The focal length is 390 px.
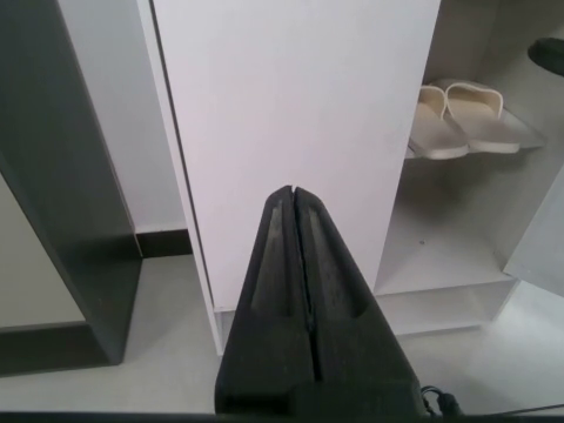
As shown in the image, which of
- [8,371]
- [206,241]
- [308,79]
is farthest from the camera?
[8,371]

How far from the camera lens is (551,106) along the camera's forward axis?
1.684 ft

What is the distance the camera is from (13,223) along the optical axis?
420 millimetres

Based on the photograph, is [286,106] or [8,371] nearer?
[286,106]

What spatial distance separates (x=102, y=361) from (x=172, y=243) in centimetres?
27.2

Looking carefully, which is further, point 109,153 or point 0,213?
point 109,153

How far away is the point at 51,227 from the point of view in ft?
1.49

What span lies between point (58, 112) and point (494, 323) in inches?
31.15

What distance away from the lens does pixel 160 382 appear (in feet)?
2.04

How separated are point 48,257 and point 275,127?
32.6cm

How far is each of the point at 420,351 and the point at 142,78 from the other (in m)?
0.65

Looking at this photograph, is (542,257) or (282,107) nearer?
(282,107)

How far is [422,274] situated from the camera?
0.62m

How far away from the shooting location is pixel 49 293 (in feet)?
1.64

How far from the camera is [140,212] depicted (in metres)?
0.76

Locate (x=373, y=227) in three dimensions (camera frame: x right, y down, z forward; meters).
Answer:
(0.114, 0.020, 0.492)

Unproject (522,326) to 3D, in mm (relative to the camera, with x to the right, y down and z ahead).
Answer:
(433, 207, 709)

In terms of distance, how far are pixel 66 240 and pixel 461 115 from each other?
1.867ft

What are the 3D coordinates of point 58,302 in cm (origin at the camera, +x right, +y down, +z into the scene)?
(-31.1, 12.7, 51.3)

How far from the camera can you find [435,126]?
541 mm

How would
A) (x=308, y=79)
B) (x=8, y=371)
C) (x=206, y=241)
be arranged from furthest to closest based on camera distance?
(x=8, y=371) → (x=206, y=241) → (x=308, y=79)

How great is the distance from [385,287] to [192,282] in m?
0.38

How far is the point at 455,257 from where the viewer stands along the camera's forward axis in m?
0.64
